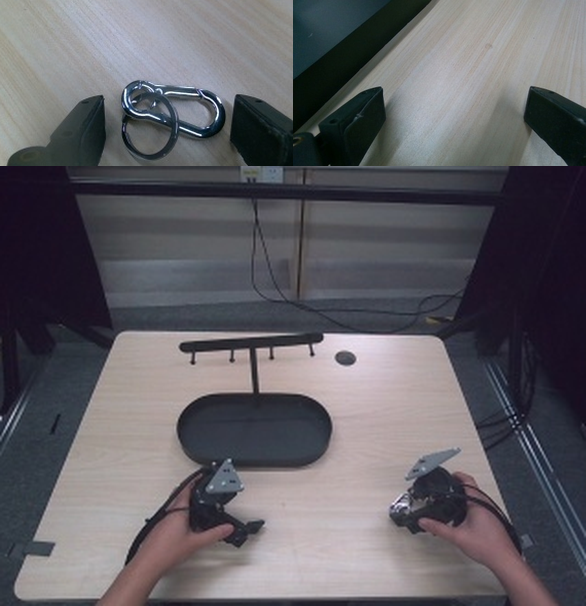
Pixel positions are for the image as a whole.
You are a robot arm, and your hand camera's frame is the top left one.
Tell me which of the spot at <279, 131> and the spot at <104, 130> is more distant from the lens.

spot at <104, 130>

What's the range from the camera to the spot at <97, 133>? Measure in meters. Number only.

0.081

If I'm looking through this camera, how far away is the silver carabiner clip at <188, 113>? Measure in meters. Number only.

0.109

